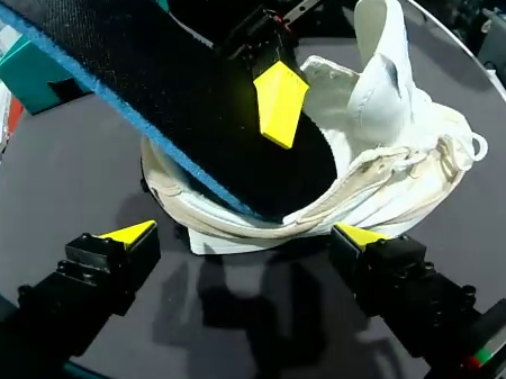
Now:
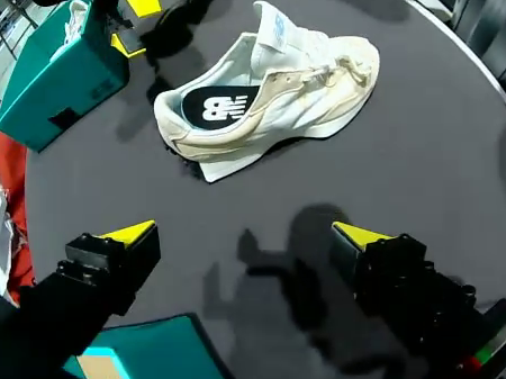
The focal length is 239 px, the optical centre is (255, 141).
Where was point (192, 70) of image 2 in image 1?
hidden
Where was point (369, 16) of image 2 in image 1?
[454, 86]
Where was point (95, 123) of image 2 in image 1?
[94, 108]
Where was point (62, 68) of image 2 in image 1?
hidden
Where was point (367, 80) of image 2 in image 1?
[457, 175]
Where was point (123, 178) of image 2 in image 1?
[95, 191]
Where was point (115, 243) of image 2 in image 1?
on the gripper
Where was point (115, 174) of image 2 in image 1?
[89, 182]
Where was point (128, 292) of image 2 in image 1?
on the gripper
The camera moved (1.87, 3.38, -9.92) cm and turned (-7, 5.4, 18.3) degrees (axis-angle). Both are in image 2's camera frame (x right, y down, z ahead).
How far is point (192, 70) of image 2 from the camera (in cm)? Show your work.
Same point in image 1: hidden, so can't triangulate
Estimated depth ≈ 37.6 cm
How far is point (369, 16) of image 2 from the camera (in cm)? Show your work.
Same point in image 1: (454, 86)
Lens distortion: too large to triangulate
Estimated depth ≈ 37.4 cm
